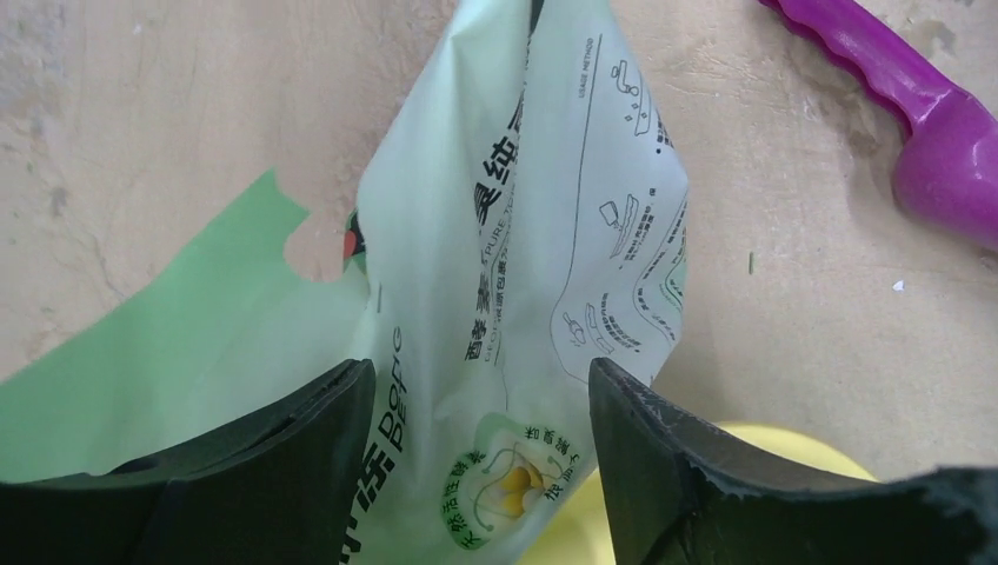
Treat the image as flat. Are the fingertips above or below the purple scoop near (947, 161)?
below
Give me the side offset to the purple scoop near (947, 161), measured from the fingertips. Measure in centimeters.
right by 21.1 centimeters
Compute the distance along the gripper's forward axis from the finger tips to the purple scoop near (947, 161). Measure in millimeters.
approx. 116 millimeters
